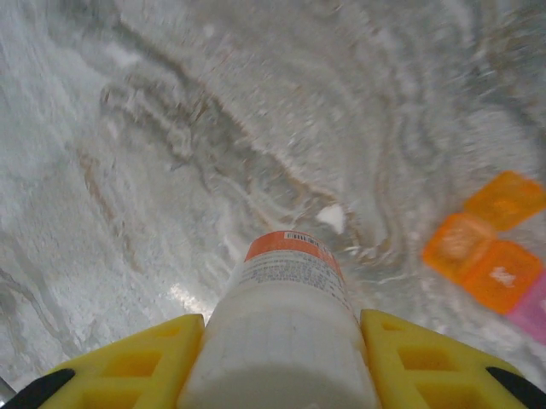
Depth to the spot at pixel (14, 156), please.

309 mm, roughly.

What's the camera's distance to the spot at pixel (326, 133)?

I'd say 245 mm.

Please report the distance between the lens and the spot at pixel (308, 130).

Its depth is about 248 mm.

camera-to-spot at pixel (135, 36) minus camera-to-spot at pixel (363, 25)?

42 mm, approximately.

Find the distance between the spot at pixel (327, 270) and the camera.

Roughly 91 mm from the viewpoint.

In this image, is the spot at pixel (310, 215) over 400 mm away from the camera?

no

